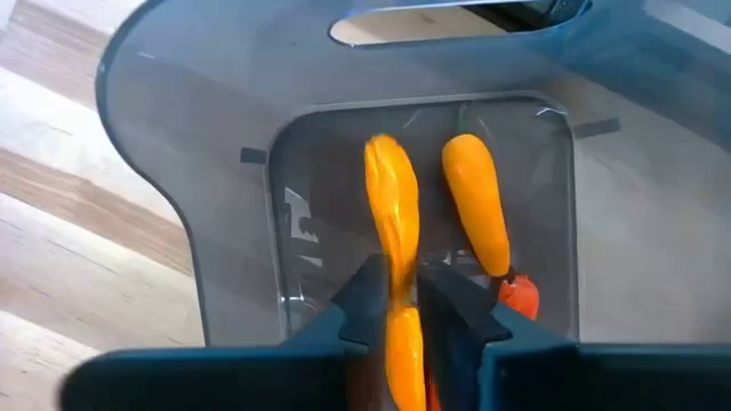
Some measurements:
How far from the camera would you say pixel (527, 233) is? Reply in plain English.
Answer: It's 15.1 centimeters away.
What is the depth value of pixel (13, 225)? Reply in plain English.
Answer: That's 14.2 centimeters.
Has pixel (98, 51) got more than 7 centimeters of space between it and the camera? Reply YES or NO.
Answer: YES.
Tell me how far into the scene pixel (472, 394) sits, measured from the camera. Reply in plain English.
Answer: It's roughly 6.4 centimeters from the lens.
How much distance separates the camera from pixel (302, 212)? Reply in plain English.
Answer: Estimated at 14.7 centimeters.
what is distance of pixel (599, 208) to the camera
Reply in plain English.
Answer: Its depth is about 15.1 centimeters.
